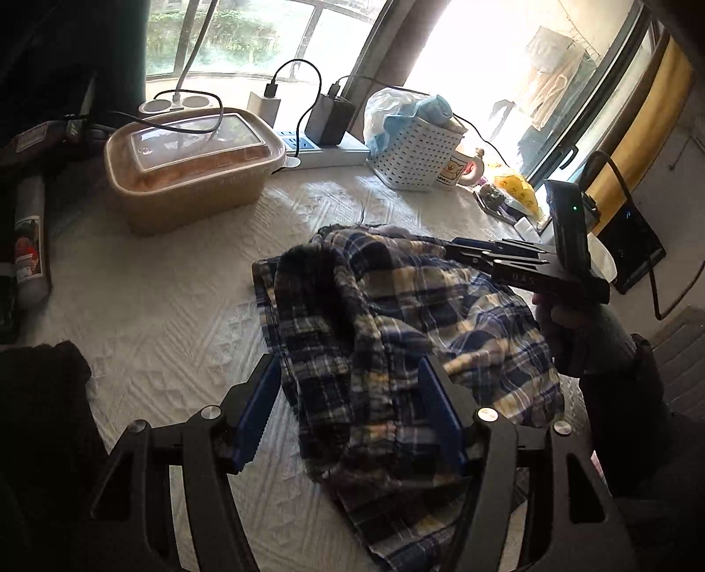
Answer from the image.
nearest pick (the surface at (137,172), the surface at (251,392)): The surface at (251,392).
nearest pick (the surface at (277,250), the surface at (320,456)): The surface at (320,456).
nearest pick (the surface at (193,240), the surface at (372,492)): The surface at (372,492).
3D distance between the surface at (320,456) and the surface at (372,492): 40 mm.
